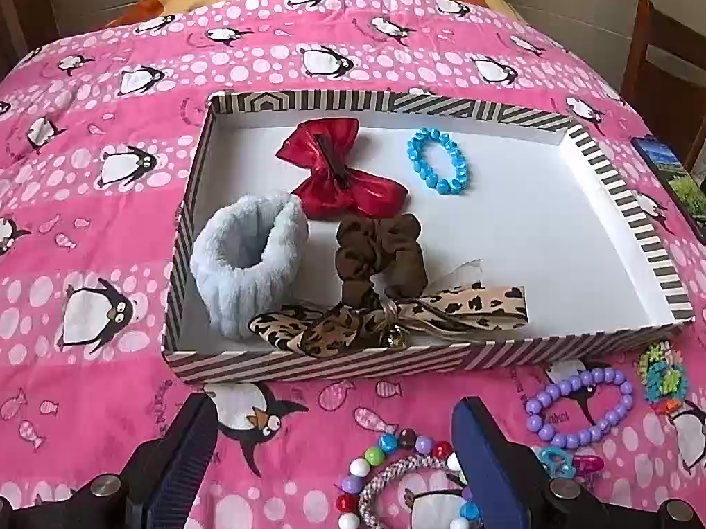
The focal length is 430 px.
[request] With a dark bar growing down from the image's top, would the fluffy white scrunchie stay uncovered longer than the phone?
[reply] yes
[request] A point one quarter of the way from the phone toward the red satin bow clip lies on which side of the phone, left or right?
[reply] left
[request] If the phone were shoved straight toward the red satin bow clip, which way would it slide in the camera's view, left or right?
[reply] left
[request] The striped-rimmed white cardboard tray at (201, 365) should sit in the middle of the final image. Adding canvas is not allowed, only trimming: which side, right or left?
[reply] right
[request] In a depth map coloured red for near and blue for far, would the fluffy white scrunchie be redder than the phone?
[reply] yes
